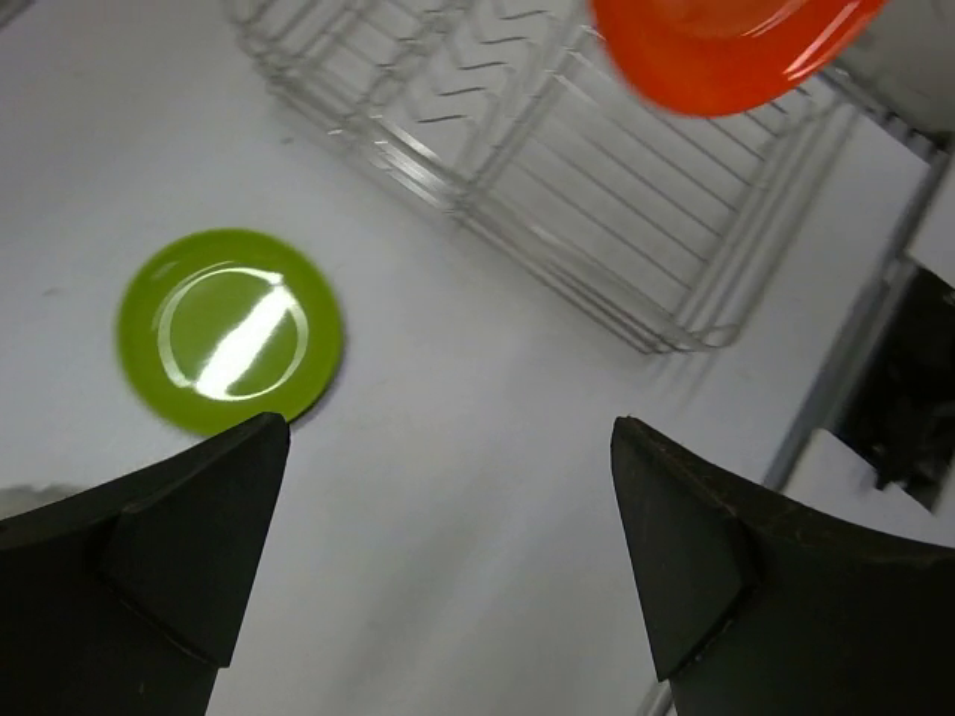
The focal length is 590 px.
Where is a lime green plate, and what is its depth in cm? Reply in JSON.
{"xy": [230, 334], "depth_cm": 42.3}
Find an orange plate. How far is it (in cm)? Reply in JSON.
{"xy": [708, 58], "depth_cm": 22.9}
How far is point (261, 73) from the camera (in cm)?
47.2
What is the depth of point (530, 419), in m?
0.461
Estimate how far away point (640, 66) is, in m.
0.214
